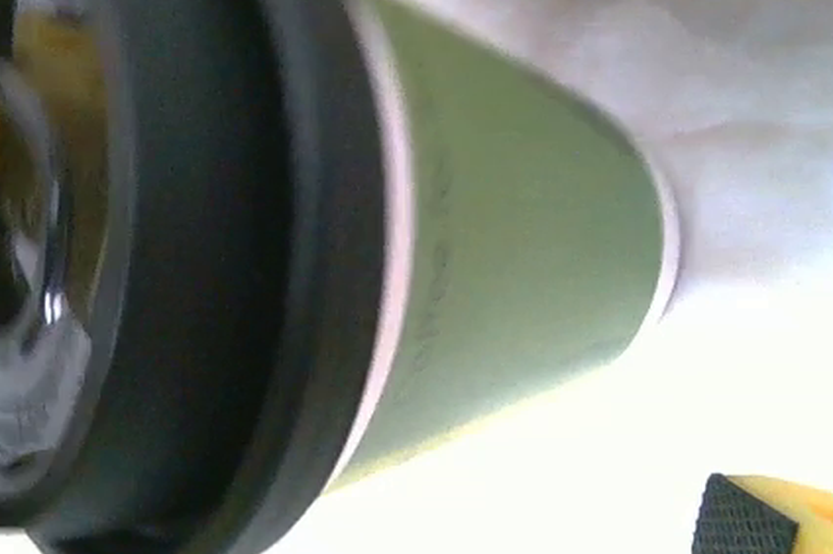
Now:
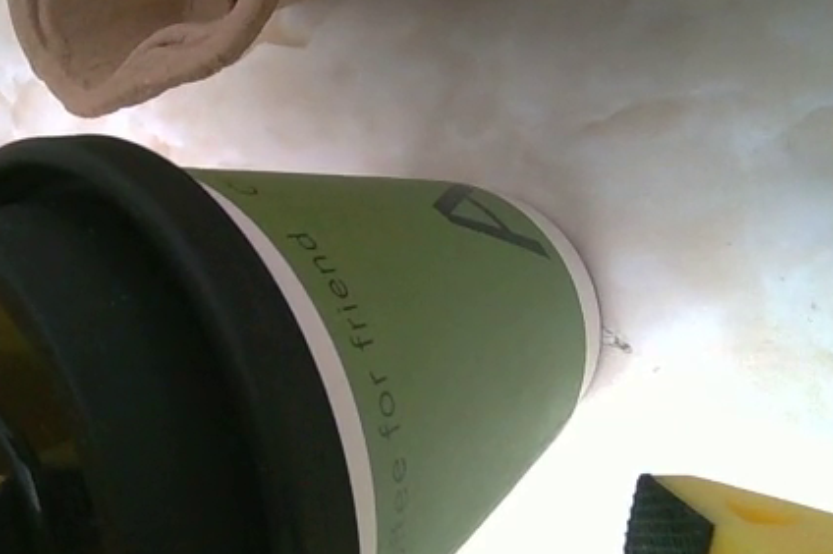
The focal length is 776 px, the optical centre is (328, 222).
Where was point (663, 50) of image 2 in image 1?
[773, 70]
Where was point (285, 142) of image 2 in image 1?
hidden
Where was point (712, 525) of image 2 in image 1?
on the gripper
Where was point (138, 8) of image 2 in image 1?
out of view
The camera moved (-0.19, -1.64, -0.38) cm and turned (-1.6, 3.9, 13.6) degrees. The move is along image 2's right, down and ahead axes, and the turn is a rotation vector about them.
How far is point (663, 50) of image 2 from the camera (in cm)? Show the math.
Same point in image 1: (773, 70)
Lens distortion: small
Without the rotation = (773, 70) rotated by (1.6, -3.9, -13.6) degrees = (660, -39)
Disparity in y = -39 − 50 = -89 px
Pixels from centre = -39 − 222 = -261 px
Depth = (focal length × move down − pixels from centre × move ahead) / disparity = (776 × (-1.64) − (-261) × (-0.38)) / (-89) = (-1272.64 − 99.18) / (-89) = -1371.82 / (-89) = 15.4 cm
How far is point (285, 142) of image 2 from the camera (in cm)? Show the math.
Same point in image 1: hidden, so can't triangulate
Depth by eye ≈ 21.7 cm
